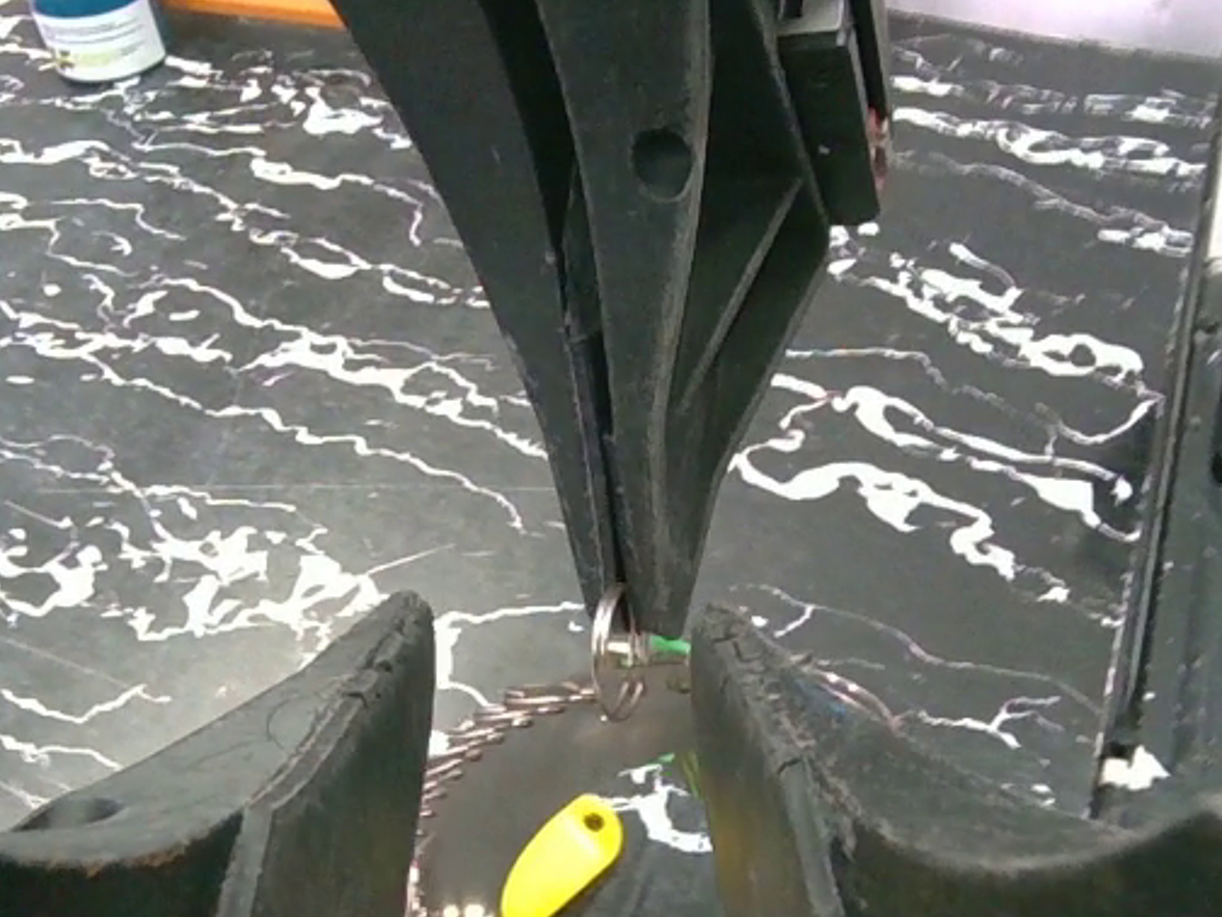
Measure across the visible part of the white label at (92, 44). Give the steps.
Real size ≈ 5.6 cm
Endpoints: (55, 52), (157, 33)
Apparent size = √((157 - 55)² + (52 - 33)²) = 104 px
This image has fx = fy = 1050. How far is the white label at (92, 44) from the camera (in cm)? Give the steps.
Distance = focal length · real size / apparent size = 1050 · 5.6 / 104 = 56.5 cm
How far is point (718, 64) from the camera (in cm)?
14.8
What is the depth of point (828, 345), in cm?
41.9
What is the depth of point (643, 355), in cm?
15.1
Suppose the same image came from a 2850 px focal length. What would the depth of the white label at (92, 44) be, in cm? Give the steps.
Distance = focal length · real size / apparent size = 2850 · 5.6 / 104 = 153.5 cm
